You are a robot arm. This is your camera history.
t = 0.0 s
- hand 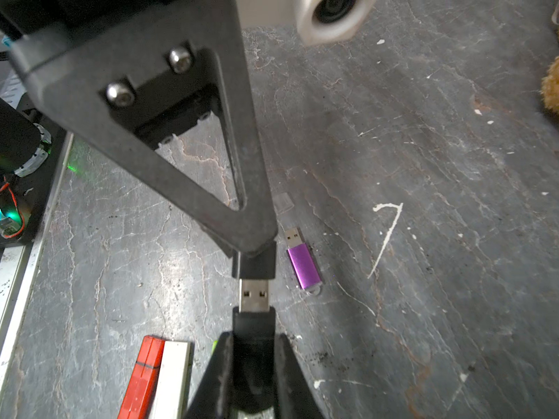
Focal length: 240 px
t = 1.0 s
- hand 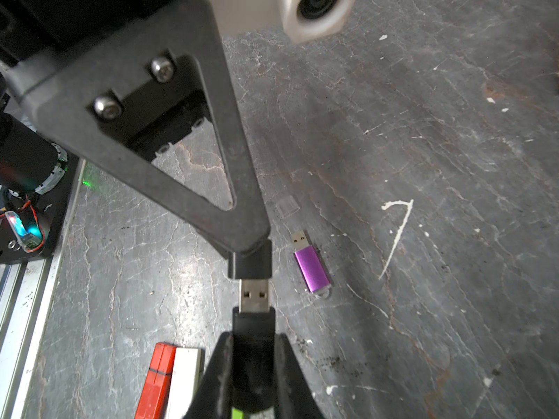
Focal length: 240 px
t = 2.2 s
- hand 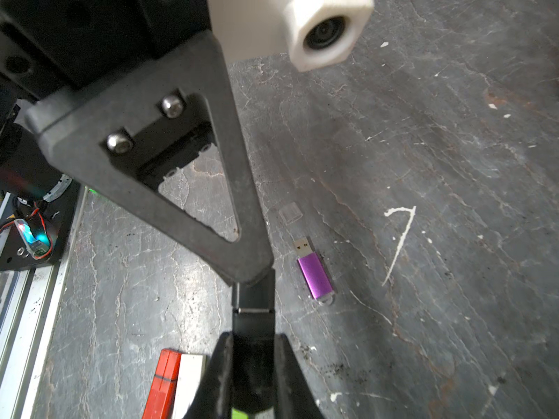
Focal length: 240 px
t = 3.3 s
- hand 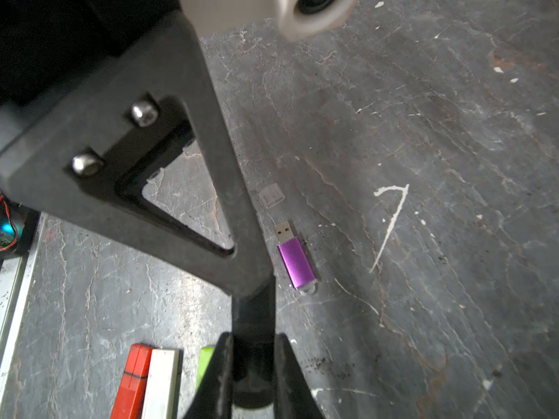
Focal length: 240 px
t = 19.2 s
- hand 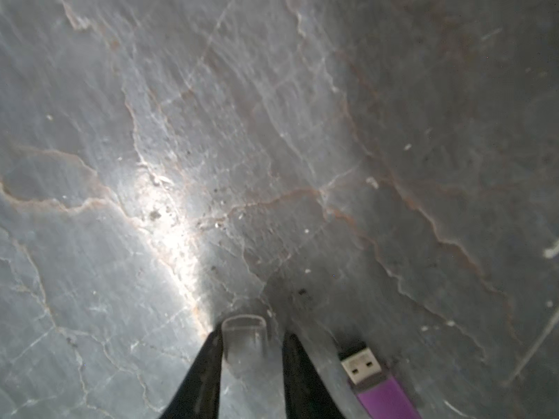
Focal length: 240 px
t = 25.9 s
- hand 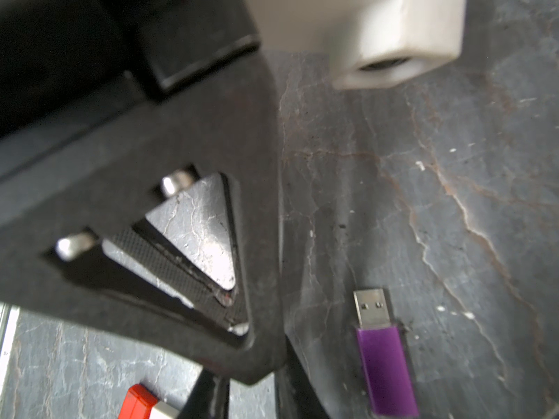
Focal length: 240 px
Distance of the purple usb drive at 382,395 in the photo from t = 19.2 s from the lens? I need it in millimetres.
Approx. 96 mm.
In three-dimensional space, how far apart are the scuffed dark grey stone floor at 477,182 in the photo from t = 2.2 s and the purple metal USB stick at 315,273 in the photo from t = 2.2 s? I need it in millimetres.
Approx. 155 mm.
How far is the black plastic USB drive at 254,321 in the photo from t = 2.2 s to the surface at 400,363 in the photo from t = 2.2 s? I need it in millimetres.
Approx. 132 mm.
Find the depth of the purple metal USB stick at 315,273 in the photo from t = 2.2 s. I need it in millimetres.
Approx. 189 mm.
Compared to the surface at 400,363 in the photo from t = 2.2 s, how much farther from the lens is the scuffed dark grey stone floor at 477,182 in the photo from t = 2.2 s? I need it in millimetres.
Approx. 48 mm.
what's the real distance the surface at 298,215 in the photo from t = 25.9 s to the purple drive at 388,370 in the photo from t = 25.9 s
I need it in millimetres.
Approx. 72 mm.
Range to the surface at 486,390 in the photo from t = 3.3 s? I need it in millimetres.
Approx. 142 mm.
